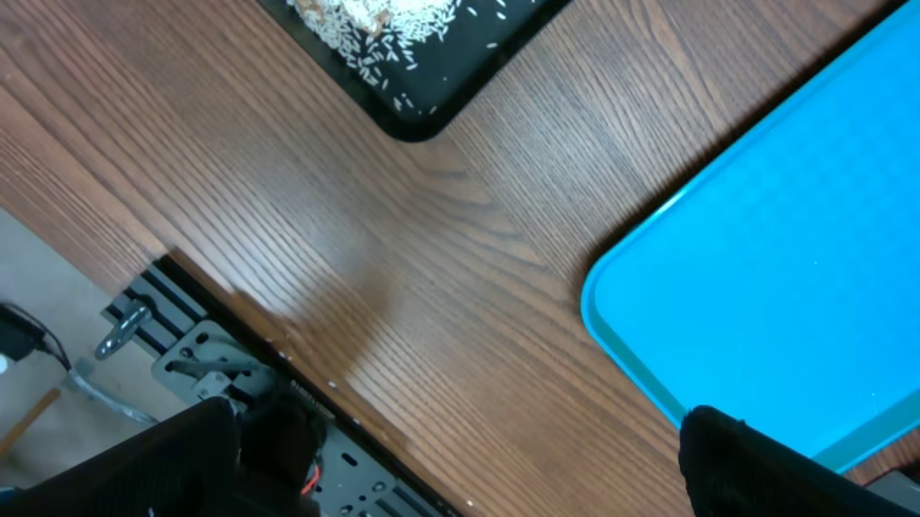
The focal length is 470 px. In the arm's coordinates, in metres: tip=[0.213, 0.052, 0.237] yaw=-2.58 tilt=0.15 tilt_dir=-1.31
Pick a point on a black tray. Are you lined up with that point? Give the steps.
Black tray: at (457, 63)
Going straight down, the gripper lands at: (446, 197)
Offset right in the image ≈ 0.007 m
Offset up in the image ≈ 0.089 m
Image right, in the arm's axes = (cos(yaw), sin(yaw)) = (cos(-2.58), sin(-2.58)) = (-0.846, -0.533)
Image up, in the arm's axes = (-sin(yaw), cos(yaw)) = (0.533, -0.846)
Move = offset right × image right + offset up × image up = 0.007 × (-0.846, -0.533) + 0.089 × (0.533, -0.846) = (0.042, -0.079) m
Goal = tip + move = (0.213, 0.052) + (0.042, -0.079) = (0.255, -0.027) m
Length of the move = √(0.042² + (-0.079)²) = 0.089 m
Lined up (within 0.02 m)? 0.089 ≥ 0.02, so no
